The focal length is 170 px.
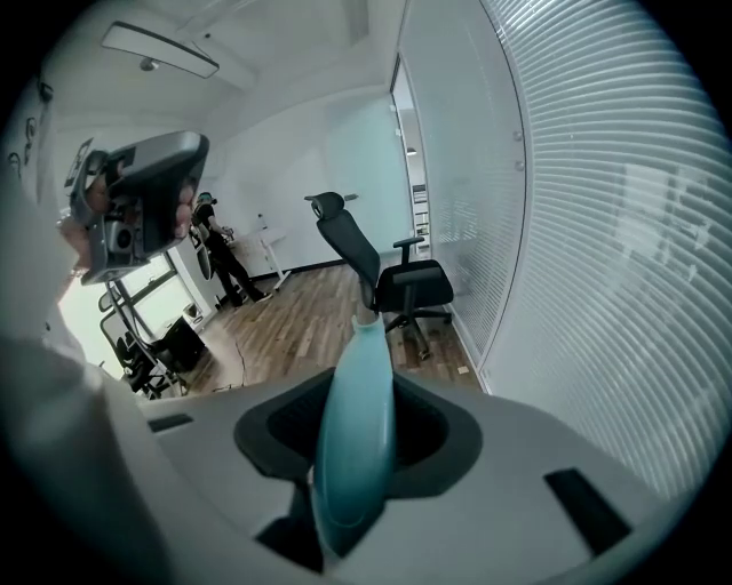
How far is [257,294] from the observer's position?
2.448m

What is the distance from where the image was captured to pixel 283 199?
7.838 feet

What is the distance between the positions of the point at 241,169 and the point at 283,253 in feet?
5.262

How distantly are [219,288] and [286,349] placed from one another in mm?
2307

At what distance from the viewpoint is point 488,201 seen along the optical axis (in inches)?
25.06

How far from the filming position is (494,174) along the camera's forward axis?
1.765 feet

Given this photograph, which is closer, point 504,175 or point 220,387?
point 504,175

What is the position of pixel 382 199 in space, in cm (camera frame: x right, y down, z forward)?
(25.0, -128.3, 234.9)

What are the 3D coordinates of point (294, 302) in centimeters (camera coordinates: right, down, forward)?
(-95.8, 20.7, 221.7)

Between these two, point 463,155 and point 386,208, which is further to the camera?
point 386,208

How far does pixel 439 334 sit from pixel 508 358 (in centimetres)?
66.4

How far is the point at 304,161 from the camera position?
2.097 metres

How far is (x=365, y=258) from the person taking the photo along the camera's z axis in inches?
43.01

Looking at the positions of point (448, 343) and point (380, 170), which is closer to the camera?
point (448, 343)

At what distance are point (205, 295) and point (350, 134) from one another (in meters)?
3.411

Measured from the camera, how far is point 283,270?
119.28 inches

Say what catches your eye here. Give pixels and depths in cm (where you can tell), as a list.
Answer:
- handle (356, 439)
- black office chair (396, 279): 88.2 cm

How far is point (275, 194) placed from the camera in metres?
2.346
